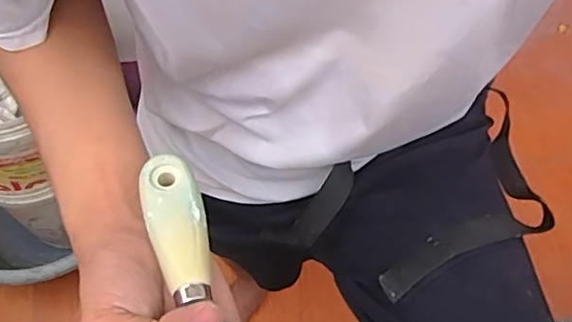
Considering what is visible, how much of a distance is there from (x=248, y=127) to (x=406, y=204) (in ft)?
0.474

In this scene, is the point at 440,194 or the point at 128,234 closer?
the point at 128,234

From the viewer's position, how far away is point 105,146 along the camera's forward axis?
0.324 meters

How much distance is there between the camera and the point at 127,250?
0.270m

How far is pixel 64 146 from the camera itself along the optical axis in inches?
12.95

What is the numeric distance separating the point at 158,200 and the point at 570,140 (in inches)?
64.77

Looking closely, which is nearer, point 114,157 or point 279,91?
point 114,157

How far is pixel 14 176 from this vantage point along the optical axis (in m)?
1.057

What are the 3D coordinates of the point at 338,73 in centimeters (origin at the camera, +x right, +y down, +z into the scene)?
(3.4, -5.9, 39.8)

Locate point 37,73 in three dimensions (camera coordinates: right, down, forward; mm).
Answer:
(-155, -55, 350)

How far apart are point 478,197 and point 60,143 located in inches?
12.85

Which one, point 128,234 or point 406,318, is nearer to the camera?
point 128,234

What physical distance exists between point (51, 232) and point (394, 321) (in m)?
1.057

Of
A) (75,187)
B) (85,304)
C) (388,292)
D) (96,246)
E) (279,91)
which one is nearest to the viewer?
(85,304)

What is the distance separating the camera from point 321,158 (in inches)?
17.13

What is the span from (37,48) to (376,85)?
21.6 cm

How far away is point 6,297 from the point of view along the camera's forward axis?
1403 millimetres

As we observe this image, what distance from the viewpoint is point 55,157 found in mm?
326

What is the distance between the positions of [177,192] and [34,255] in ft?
4.145

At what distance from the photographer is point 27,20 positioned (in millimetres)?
337

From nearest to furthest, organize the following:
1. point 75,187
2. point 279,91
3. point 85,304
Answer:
point 85,304 → point 75,187 → point 279,91

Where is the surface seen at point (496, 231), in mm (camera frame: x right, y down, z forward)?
(160, 55, 462)

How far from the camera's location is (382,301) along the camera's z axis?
46.8 cm
